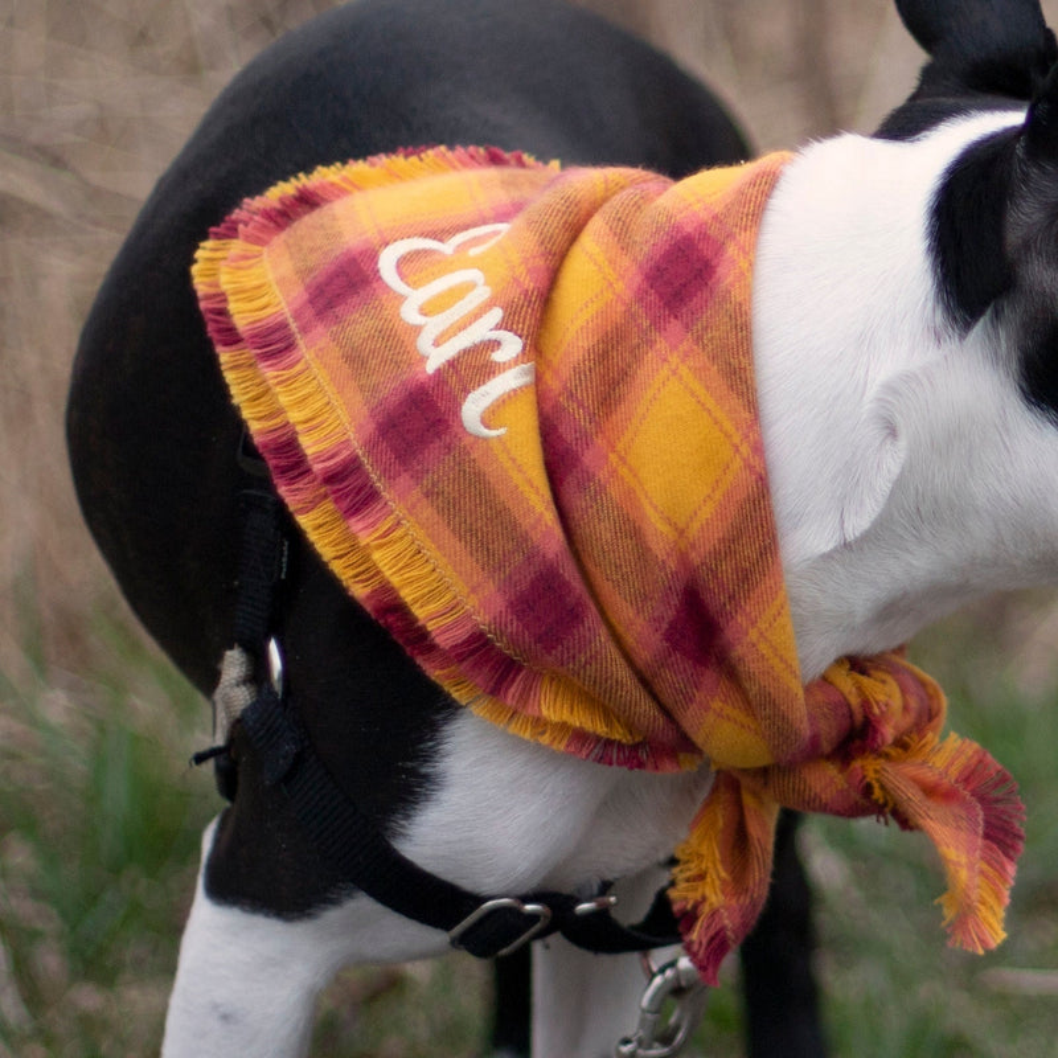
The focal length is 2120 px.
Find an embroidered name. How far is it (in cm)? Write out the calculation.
Location: (458, 316)
Edge pixels: (423, 240), (505, 430)
Span in pixels = sqrt((505 - 423)**2 + (430 - 240)**2) = 207 px
Actual span ~ 7.0 cm
Distance = focal length * actual span / span in pixels = 2120 * 7.0 / 207 = 71.7 cm
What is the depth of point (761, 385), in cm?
69.7
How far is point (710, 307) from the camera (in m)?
0.698
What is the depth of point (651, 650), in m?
0.710
